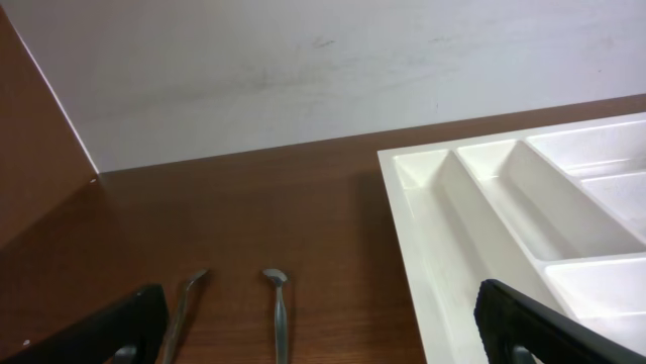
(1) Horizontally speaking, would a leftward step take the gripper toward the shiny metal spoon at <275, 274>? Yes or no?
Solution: yes
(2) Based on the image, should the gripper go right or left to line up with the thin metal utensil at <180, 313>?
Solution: left
